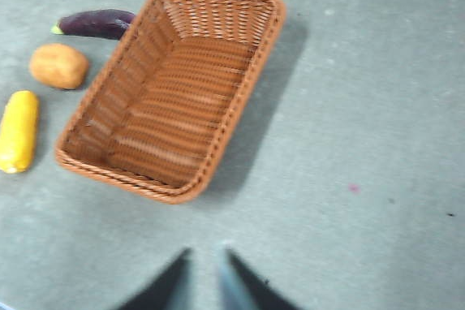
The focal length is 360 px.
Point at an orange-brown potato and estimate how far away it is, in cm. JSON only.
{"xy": [59, 66], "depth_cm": 50.2}
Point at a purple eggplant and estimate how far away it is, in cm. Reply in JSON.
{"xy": [96, 22], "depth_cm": 54.8}
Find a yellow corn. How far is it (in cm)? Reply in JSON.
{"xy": [15, 130], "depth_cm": 47.7}
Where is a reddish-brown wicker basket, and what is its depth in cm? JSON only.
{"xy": [174, 95], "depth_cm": 47.7}
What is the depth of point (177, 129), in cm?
45.2
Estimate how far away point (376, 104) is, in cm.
41.4
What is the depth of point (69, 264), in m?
0.412
